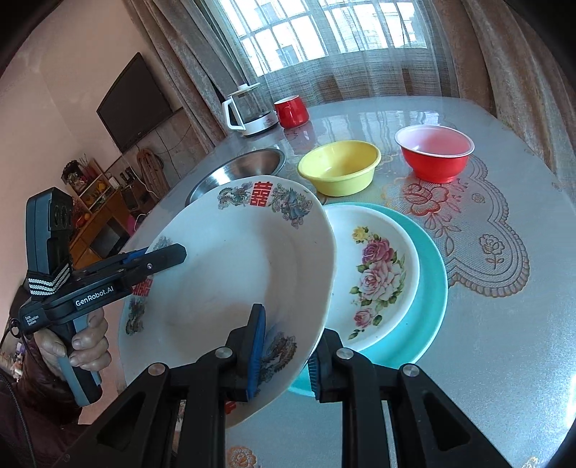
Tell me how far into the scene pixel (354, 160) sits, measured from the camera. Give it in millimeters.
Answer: About 306 millimeters.
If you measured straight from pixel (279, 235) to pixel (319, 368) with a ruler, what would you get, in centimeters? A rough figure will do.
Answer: Just about 10 centimeters.
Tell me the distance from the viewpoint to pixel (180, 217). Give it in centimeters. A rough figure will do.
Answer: Roughly 20 centimeters.
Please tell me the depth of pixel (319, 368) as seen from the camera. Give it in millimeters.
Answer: 73 millimeters from the camera.
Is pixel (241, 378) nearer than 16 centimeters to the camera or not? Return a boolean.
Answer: true
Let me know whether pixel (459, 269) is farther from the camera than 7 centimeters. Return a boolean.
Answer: true
